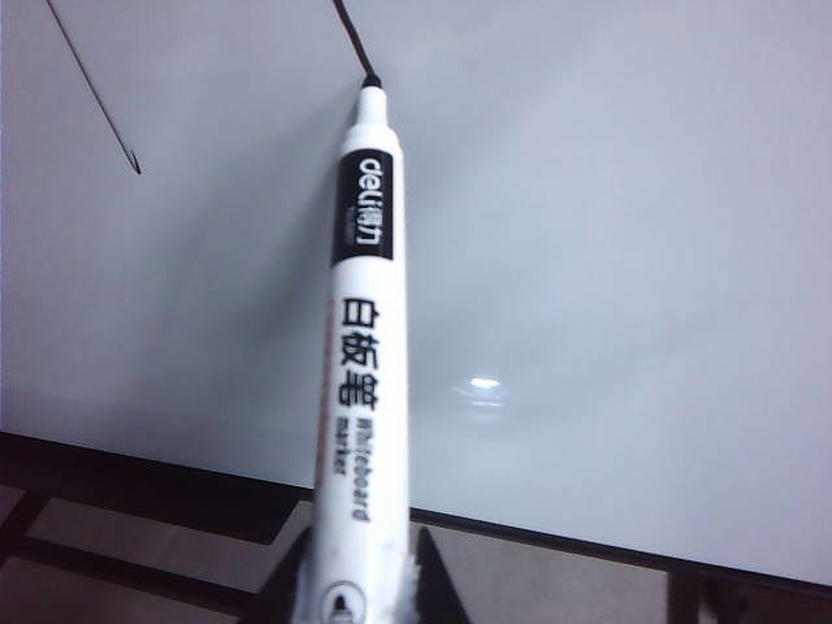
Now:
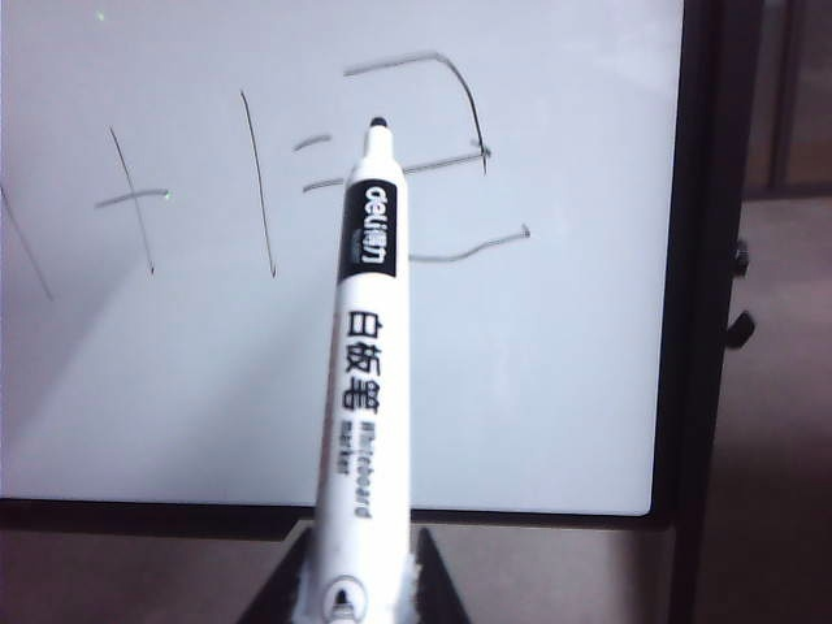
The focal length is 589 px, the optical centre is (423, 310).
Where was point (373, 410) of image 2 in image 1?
moved
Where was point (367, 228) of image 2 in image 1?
moved
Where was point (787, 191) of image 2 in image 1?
out of view
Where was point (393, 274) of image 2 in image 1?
moved
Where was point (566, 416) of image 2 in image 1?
[777, 464]
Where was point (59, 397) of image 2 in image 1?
out of view
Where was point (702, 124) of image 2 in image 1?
out of view
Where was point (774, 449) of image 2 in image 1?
out of view
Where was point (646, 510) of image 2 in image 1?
out of view
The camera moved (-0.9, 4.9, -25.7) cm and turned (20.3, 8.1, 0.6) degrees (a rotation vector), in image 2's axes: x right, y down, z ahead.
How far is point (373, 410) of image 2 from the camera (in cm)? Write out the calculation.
Same point in image 1: it moved, so can't triangulate
Depth ~ 9.8 cm
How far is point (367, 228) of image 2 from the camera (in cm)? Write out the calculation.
Same point in image 1: it moved, so can't triangulate
Depth ~ 12.0 cm
